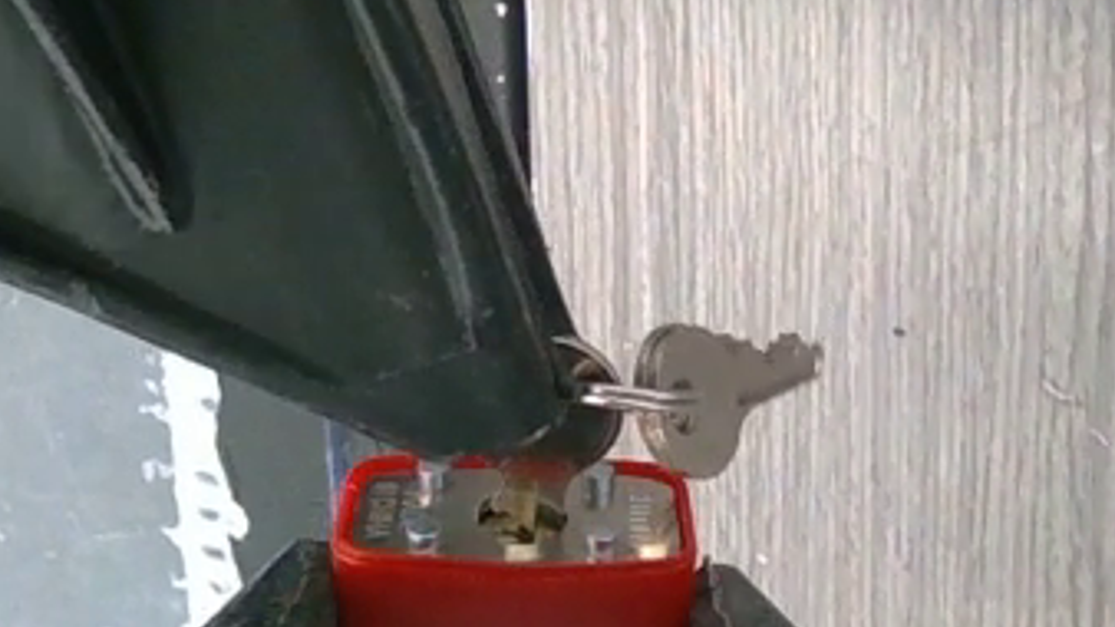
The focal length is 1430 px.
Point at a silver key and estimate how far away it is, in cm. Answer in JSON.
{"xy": [697, 364], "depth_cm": 13.0}
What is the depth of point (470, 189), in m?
0.10
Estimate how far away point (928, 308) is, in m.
0.27
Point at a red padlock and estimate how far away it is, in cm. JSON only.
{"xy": [512, 595], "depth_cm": 12.8}
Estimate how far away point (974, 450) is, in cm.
26.6
